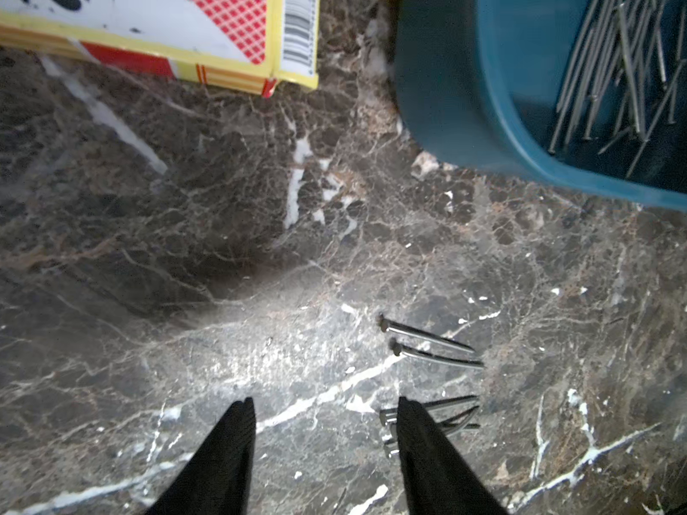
3D distance between the orange-and-white card box at <146, 36> and the nails at <618, 67> - 25 centimeters
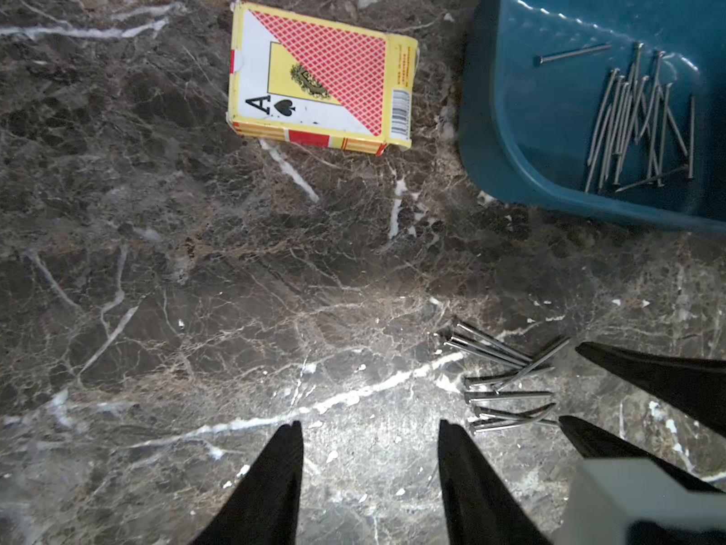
3D distance between the surface at <134, 68> and the yellow-red card box at <321, 75> - 11 centimeters
